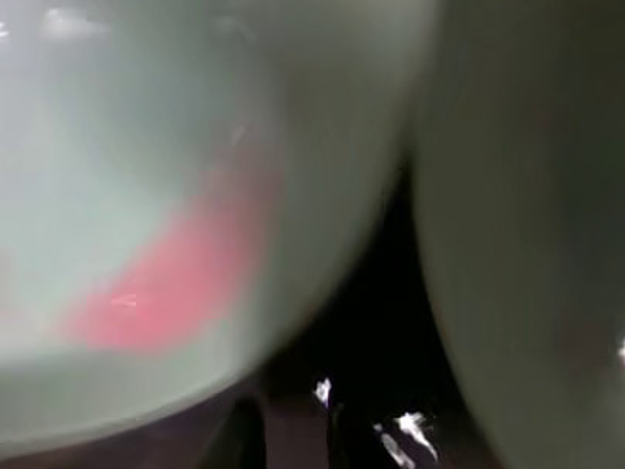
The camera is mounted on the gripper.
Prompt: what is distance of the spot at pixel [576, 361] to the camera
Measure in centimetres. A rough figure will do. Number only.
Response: 9

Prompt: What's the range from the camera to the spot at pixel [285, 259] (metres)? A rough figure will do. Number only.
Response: 0.10

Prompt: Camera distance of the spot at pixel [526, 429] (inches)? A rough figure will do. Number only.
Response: 4

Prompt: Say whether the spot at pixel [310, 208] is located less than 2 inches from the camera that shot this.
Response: No

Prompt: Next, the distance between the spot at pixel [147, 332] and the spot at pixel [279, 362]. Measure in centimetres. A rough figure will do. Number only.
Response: 3

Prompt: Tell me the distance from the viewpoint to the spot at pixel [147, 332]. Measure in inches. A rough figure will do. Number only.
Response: 4

